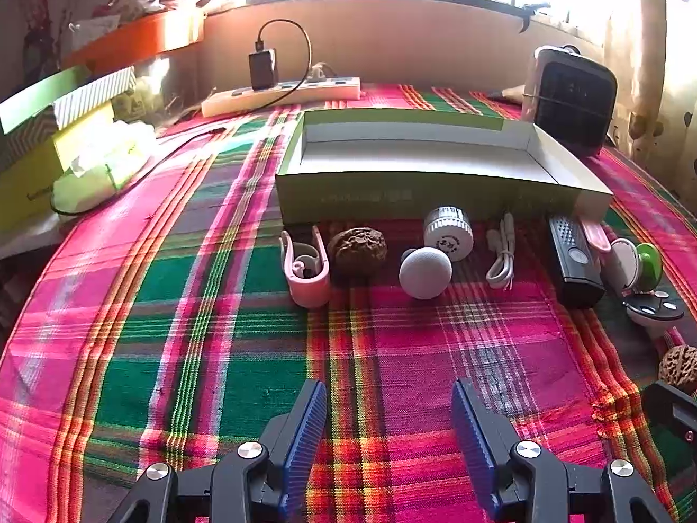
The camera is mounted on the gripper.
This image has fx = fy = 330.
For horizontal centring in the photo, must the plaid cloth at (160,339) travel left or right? Right.
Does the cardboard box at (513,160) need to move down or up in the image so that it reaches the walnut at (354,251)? Down.
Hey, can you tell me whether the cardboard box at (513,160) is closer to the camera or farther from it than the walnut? Farther.
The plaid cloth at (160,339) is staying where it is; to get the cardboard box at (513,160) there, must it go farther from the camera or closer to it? Closer.
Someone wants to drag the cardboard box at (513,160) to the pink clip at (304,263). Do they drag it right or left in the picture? Left.
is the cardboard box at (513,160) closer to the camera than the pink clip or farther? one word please Farther.
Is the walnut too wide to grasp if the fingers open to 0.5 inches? Yes.
